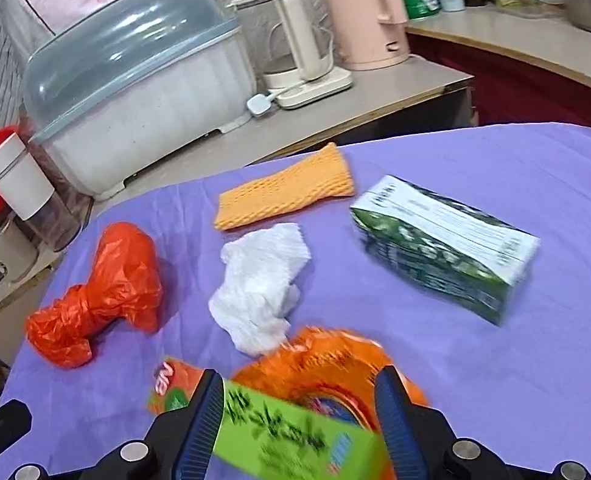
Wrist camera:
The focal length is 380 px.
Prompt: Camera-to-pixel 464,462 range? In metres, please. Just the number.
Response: 0.064

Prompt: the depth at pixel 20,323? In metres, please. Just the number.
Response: 0.557

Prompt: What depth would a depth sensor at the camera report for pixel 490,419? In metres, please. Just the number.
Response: 0.166

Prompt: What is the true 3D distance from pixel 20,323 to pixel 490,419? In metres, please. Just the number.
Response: 0.736

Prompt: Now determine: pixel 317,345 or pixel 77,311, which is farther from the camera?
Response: pixel 77,311

